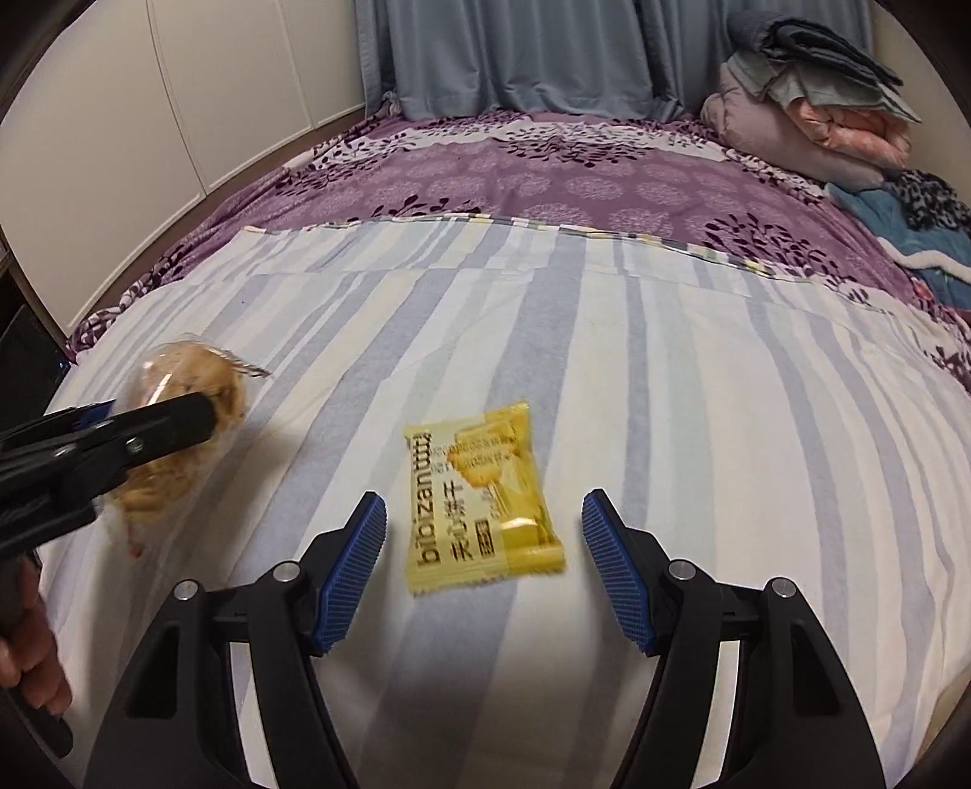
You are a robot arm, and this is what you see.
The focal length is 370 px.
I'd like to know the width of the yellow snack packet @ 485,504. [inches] 1.9
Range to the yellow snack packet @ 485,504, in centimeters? 12.4
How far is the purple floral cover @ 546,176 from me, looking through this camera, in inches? 21.4
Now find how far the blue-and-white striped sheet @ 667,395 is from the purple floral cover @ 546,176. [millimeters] 533
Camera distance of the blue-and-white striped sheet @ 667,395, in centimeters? 16.6
